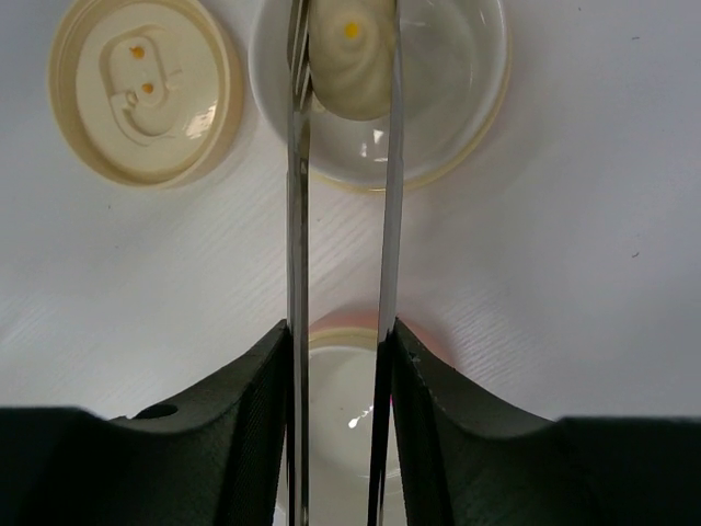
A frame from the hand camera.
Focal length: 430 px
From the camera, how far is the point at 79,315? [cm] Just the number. 29.2
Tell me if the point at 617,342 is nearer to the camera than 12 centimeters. No.
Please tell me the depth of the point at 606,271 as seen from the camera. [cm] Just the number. 22.4
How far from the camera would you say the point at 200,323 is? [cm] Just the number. 27.5
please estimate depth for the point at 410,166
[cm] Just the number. 20.0
